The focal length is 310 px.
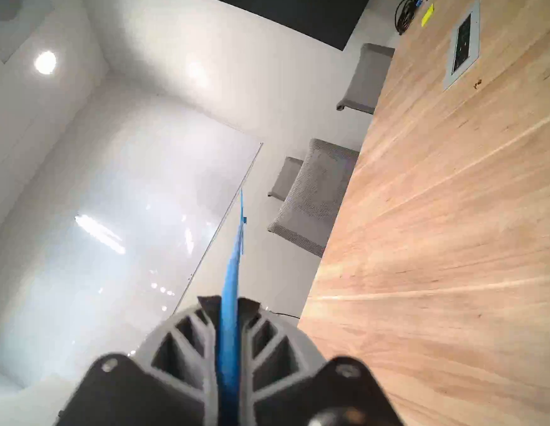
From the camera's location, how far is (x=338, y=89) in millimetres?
2108

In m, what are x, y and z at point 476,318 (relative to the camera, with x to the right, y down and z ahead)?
(0.216, 0.110, 0.318)

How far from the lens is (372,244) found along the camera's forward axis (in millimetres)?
673

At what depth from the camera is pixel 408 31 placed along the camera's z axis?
1.28 metres

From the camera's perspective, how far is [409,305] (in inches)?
17.56

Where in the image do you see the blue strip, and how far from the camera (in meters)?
(229, 348), 0.099 meters

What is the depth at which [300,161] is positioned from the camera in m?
2.91

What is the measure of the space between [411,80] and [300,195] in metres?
0.58

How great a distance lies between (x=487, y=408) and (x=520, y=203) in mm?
218

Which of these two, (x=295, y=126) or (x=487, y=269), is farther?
(x=295, y=126)

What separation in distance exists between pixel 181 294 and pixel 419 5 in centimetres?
248.4

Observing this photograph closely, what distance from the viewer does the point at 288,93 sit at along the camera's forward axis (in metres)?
2.33

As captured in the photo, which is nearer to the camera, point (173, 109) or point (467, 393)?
point (467, 393)

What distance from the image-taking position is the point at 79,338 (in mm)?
2242

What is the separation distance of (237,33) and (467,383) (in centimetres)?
220.7

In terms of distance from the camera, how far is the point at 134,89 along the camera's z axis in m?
2.95

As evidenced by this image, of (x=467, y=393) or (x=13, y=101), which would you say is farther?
(x=13, y=101)

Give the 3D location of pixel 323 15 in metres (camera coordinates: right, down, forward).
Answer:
(0.260, -1.003, 1.523)
